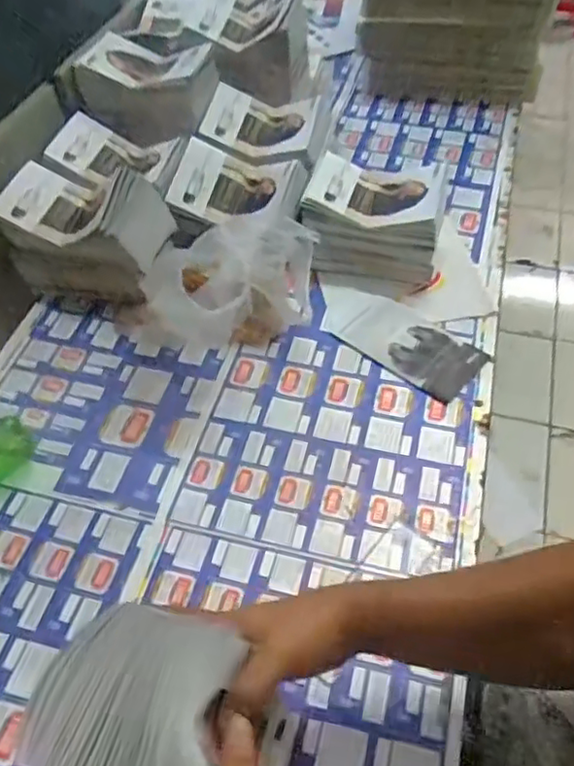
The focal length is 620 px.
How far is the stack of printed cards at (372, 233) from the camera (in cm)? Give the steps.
Endpoints: (299, 213), (443, 213)
Real size ≈ 19.6 cm
Size in the image = 443 − 299 = 144 px
Depth = focal length × real size / size in the image = 620 × 19.6 / 144 = 84.4 cm
